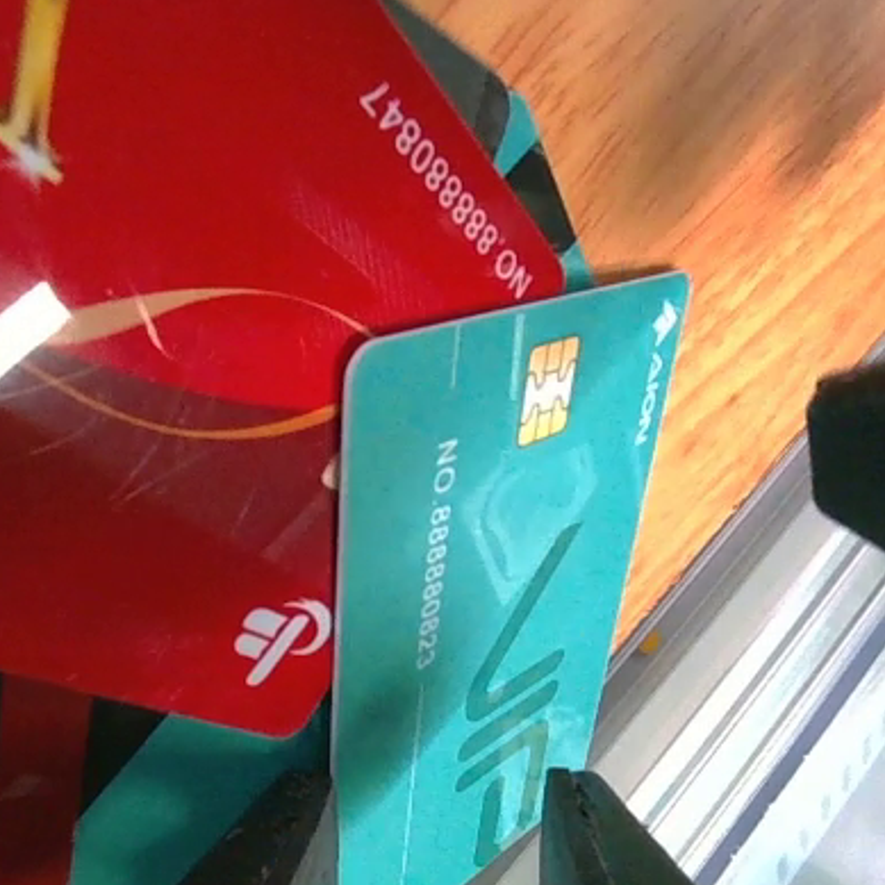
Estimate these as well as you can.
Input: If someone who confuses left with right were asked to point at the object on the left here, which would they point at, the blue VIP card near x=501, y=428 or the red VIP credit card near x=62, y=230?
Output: The blue VIP card.
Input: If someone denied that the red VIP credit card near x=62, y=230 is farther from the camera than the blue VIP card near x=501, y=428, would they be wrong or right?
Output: Right.
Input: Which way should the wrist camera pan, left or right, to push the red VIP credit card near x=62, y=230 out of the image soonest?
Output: Right.
